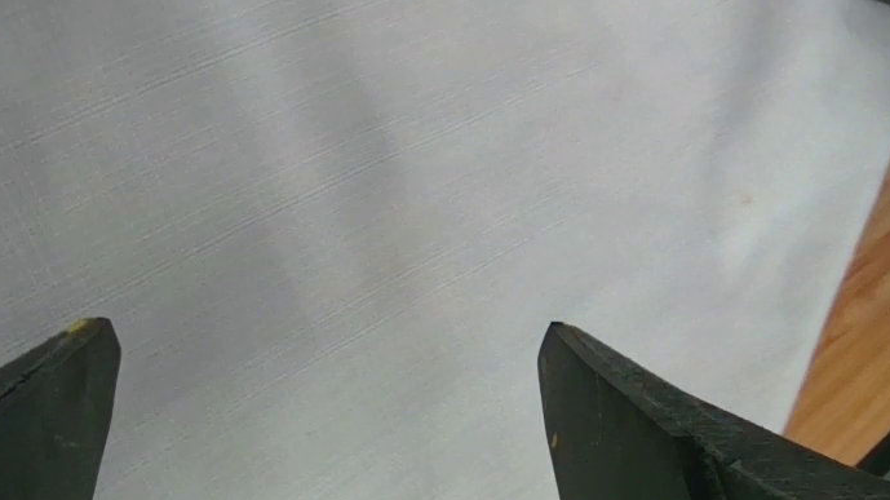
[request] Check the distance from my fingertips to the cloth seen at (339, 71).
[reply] approximately 0.082 meters
